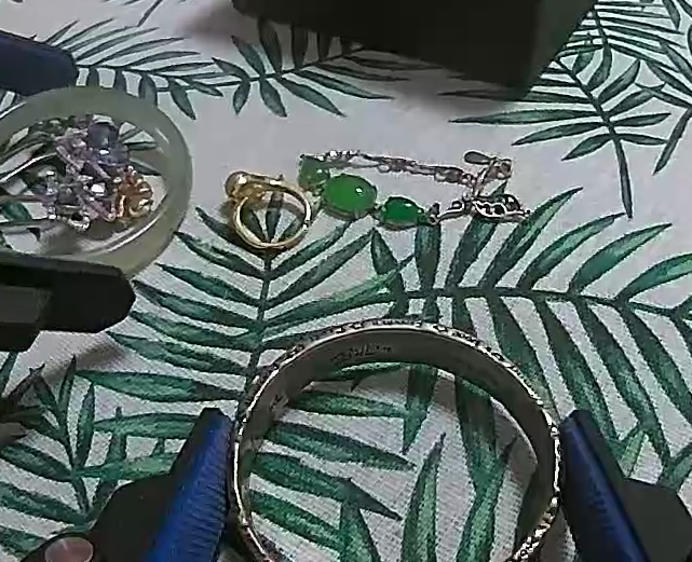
From where the camera stands, is the point at (94, 48) or the point at (663, 277) closer? Tell me briefly.
=> The point at (663, 277) is the nearer one.
From where the camera stands, is the point at (477, 381) or the point at (559, 162) closer? Tell me briefly.
=> The point at (477, 381) is the nearer one.
From where the camera stands, is the point at (642, 403) or the point at (290, 144) closer? Tell me briefly.
=> The point at (642, 403) is the nearer one.
What depth does the camera see the point at (146, 438) at in inches? Tell me briefly.
=> Roughly 5.3 inches from the viewpoint.
